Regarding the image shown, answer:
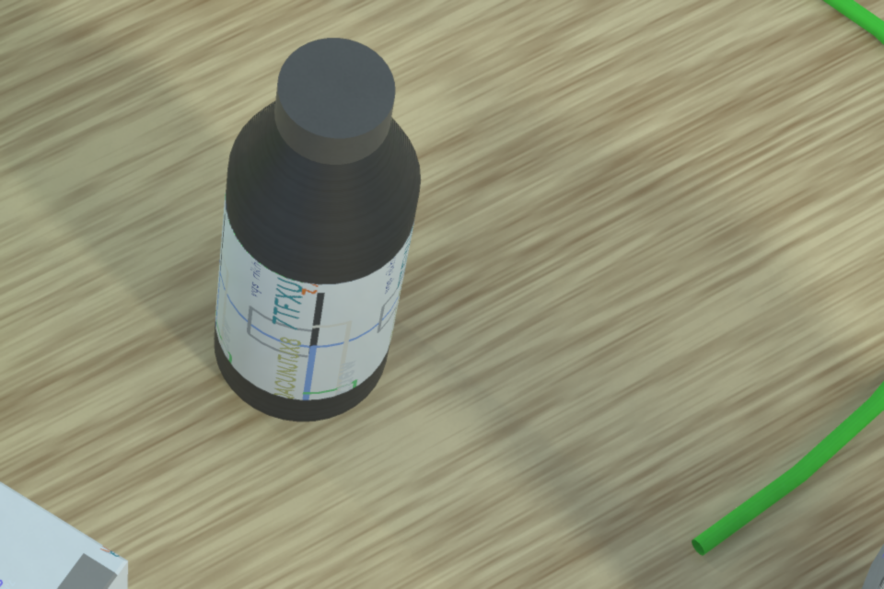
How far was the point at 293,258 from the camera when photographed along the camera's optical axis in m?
0.77

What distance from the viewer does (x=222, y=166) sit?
2.933 feet

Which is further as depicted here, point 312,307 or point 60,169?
point 60,169

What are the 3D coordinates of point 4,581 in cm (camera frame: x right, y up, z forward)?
(-11.1, -7.3, 74.5)

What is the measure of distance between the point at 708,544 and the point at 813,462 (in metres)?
0.04

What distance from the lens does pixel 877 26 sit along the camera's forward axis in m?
0.94

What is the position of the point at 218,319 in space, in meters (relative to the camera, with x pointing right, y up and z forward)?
(-0.064, -0.007, 0.842)

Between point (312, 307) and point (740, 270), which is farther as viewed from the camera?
point (740, 270)

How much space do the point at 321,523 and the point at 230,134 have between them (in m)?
0.13

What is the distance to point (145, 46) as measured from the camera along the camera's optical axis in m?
0.91

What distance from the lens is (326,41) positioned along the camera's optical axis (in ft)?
2.46

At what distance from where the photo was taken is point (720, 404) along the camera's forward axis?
34.40 inches

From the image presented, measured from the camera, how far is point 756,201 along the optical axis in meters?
0.91

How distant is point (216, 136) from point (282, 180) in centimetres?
14.4

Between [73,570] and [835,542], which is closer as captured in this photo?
[73,570]

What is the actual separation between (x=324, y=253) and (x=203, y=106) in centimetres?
14.9

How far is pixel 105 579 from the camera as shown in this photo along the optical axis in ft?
2.46
